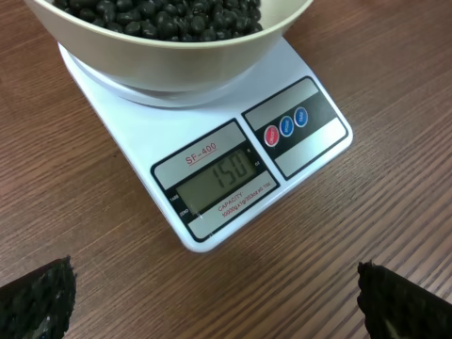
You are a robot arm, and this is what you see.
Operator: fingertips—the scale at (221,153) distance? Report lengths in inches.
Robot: The scale is 4.5in away.
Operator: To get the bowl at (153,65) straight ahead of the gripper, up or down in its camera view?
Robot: Shift up, then it points at the bowl.
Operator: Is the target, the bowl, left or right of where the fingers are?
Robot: For the bowl, it's left.
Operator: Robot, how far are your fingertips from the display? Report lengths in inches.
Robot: Around 4.3in to the display.
